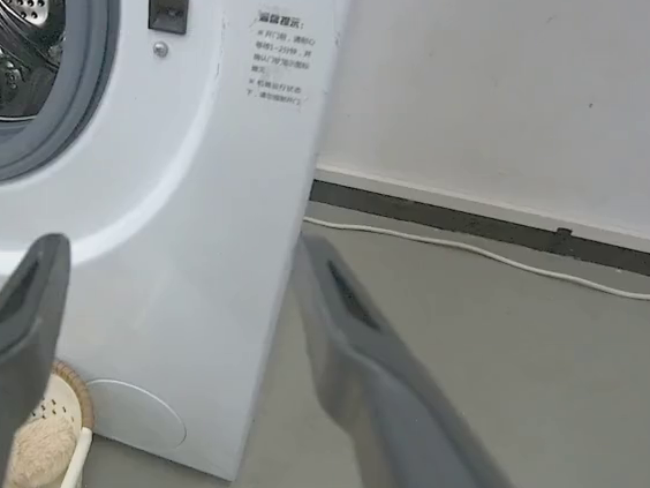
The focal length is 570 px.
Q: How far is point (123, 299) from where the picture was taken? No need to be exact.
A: 424 millimeters
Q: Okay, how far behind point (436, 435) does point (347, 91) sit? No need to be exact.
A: 805 millimeters
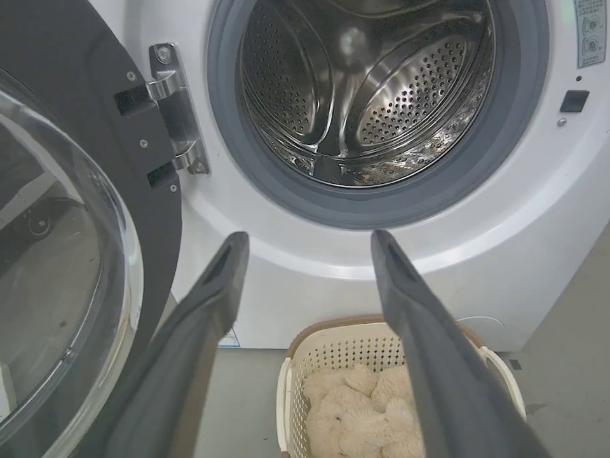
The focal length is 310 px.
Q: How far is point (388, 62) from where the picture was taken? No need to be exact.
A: 629 millimeters
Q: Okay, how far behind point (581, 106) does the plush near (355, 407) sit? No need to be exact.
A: 142 millimeters
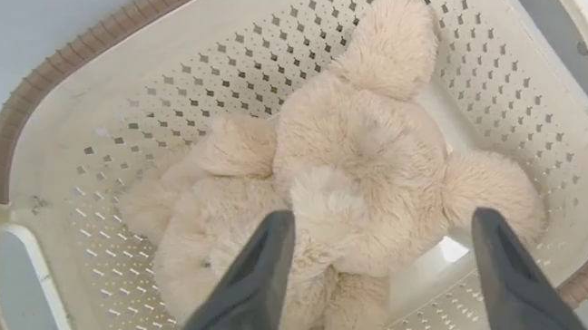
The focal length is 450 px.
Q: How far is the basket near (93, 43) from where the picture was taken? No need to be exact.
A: 267 millimeters
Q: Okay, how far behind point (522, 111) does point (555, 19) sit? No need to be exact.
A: 97 millimeters
